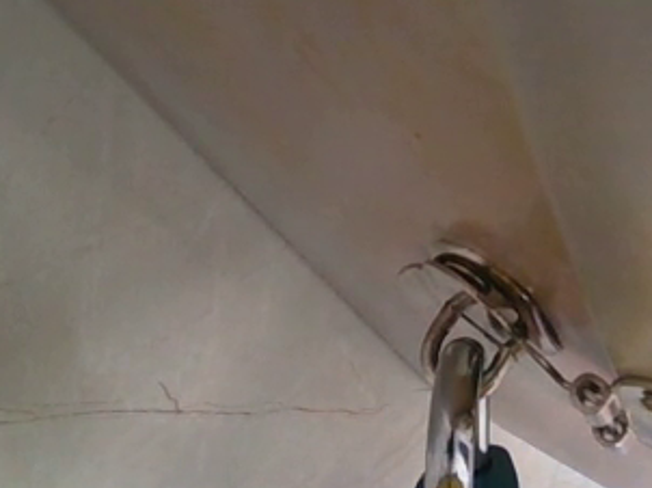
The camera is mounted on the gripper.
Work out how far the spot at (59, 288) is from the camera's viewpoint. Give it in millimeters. 115
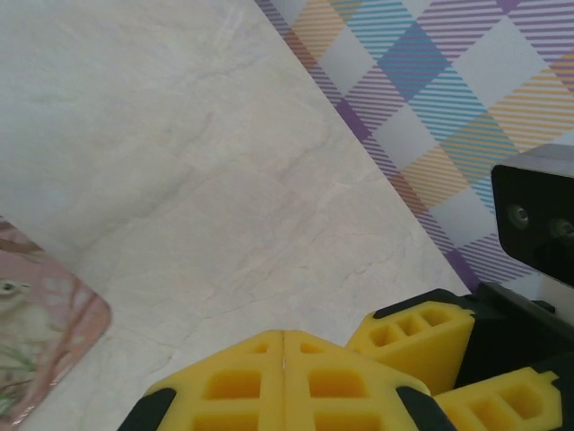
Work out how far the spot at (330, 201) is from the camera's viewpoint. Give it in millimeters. 503
